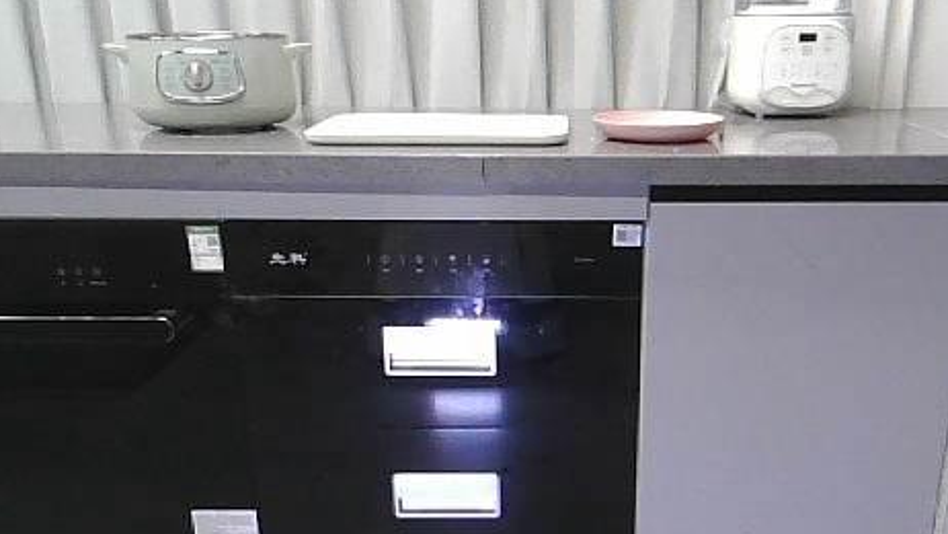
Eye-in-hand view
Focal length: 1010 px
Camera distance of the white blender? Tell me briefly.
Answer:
Looks like 1.69 m.
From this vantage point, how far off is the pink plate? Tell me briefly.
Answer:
About 1.45 m from the camera.
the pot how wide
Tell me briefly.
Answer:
0.13 m or so.
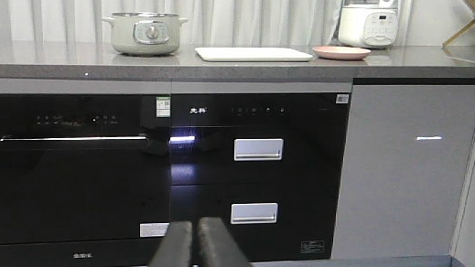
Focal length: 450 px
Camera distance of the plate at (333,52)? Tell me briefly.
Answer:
Looks like 1.53 m.
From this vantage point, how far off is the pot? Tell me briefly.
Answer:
About 1.48 m from the camera.
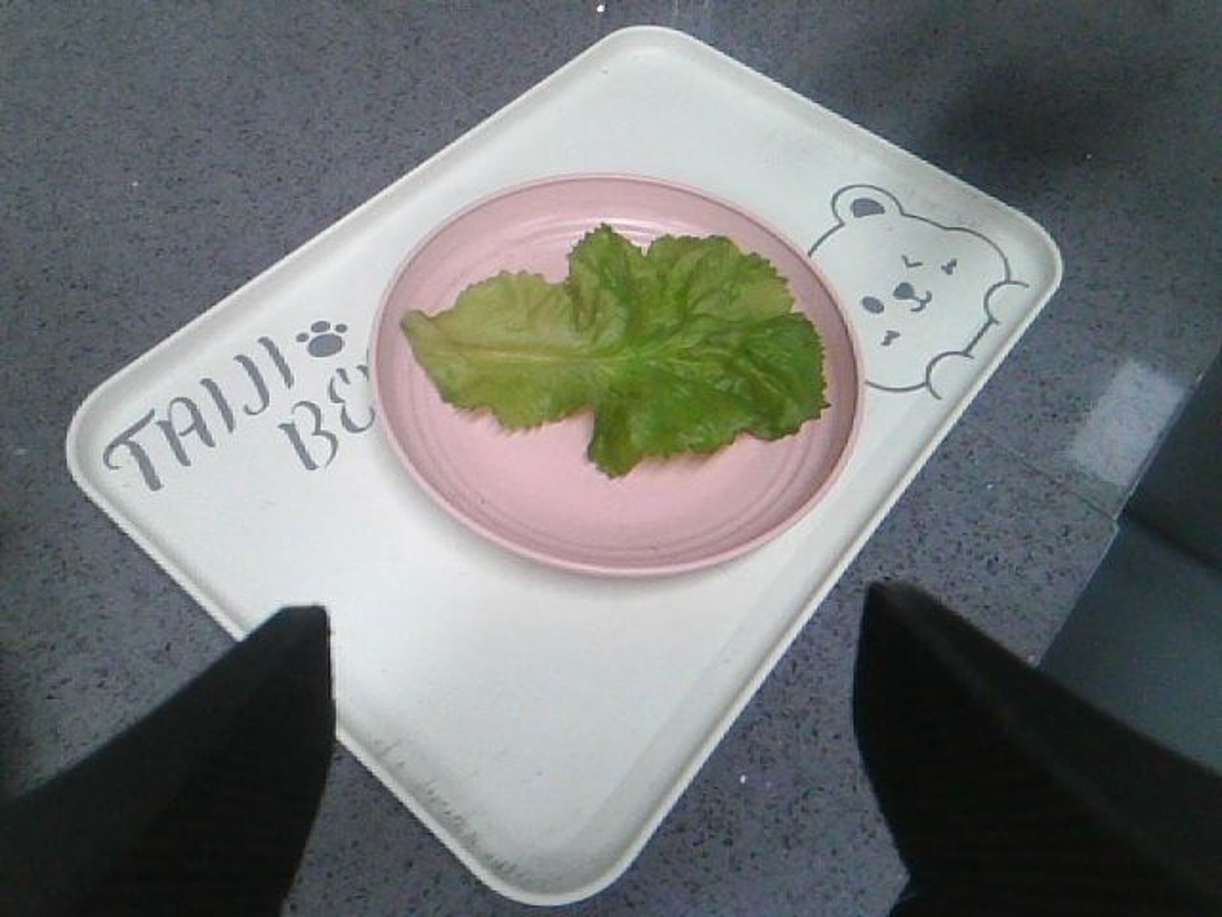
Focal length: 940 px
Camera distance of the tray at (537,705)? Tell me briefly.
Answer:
Looks like 0.33 m.
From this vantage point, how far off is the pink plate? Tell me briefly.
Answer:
About 0.37 m from the camera.
